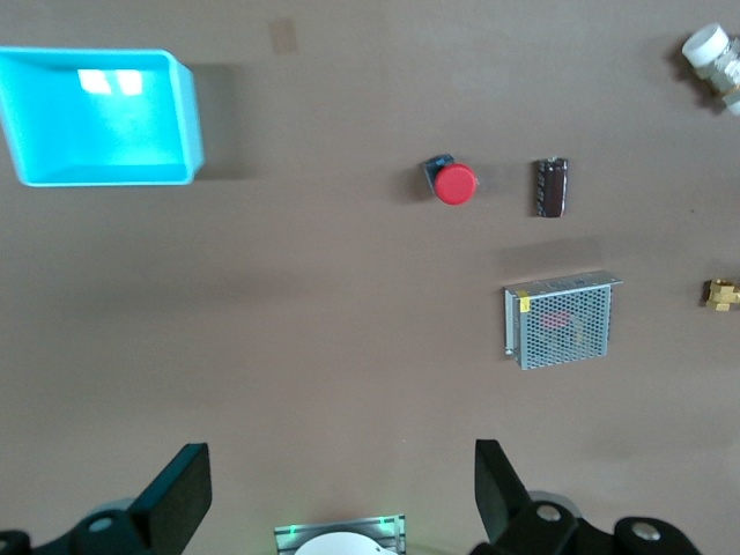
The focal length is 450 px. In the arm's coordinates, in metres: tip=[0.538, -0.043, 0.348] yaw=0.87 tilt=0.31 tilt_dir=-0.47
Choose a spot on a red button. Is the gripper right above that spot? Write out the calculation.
Red button: at (456, 182)
Where the gripper would land: (338, 215)
Error right in the picture ≈ 0.109 m
Error up in the picture ≈ 0.046 m
Picture right, in the arm's axes = (cos(yaw), sin(yaw)) = (cos(0.87), sin(0.87)) = (0.645, 0.764)
Picture up, in the arm's axes = (-sin(yaw), cos(yaw)) = (-0.764, 0.645)
Move = error right × picture right + error up × picture up = 0.109 × (0.645, 0.764) + 0.046 × (-0.764, 0.645) = (0.035, 0.113) m
Goal = tip + move = (0.538, -0.043) + (0.035, 0.113) = (0.573, 0.070) m
Length of the move = √(0.035² + 0.113²) = 0.118 m
Lined up (within 0.02 m)? 0.118 ≥ 0.02, so no
